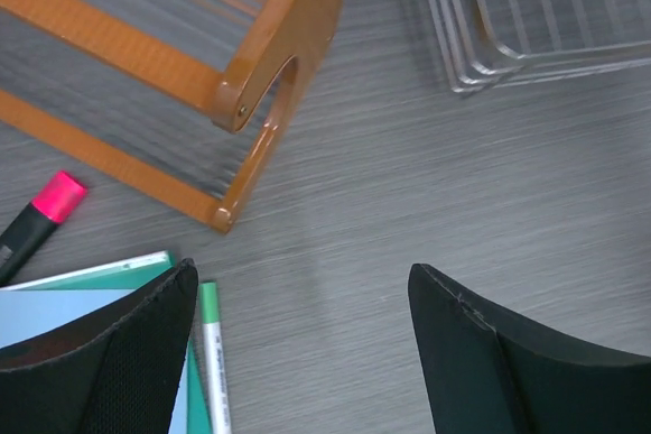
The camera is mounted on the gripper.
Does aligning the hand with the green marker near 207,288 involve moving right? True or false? false
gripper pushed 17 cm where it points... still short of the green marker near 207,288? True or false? false
